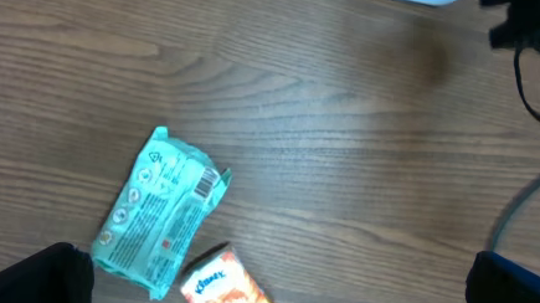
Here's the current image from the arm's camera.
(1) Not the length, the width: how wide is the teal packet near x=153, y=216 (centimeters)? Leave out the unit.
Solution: 6.8
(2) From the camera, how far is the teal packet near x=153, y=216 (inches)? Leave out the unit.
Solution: 12.8
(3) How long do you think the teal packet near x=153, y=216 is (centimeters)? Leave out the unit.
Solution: 11.6
